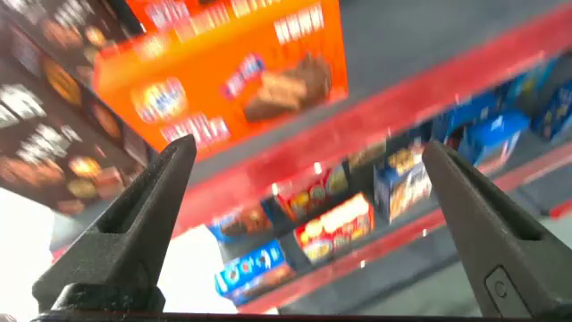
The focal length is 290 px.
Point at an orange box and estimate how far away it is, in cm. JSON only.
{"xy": [213, 80], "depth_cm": 19.2}
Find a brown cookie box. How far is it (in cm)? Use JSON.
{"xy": [64, 165], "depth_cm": 19.5}
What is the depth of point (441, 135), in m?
0.54
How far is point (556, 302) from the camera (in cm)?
6.4
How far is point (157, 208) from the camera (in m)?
0.09
